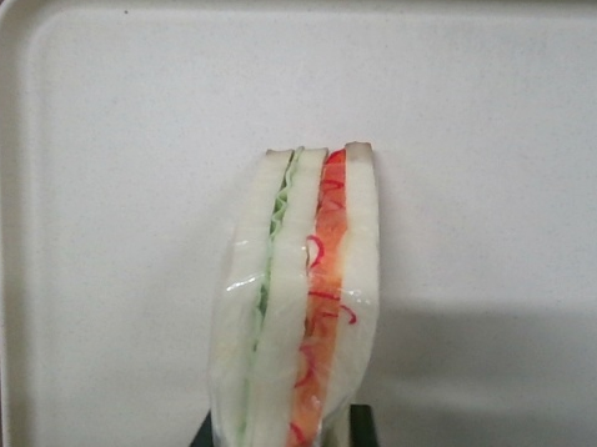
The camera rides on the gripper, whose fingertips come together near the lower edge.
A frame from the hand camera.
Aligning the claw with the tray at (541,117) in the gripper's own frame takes 10 cm right and 11 cm up.
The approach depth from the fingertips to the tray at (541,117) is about 6 cm.
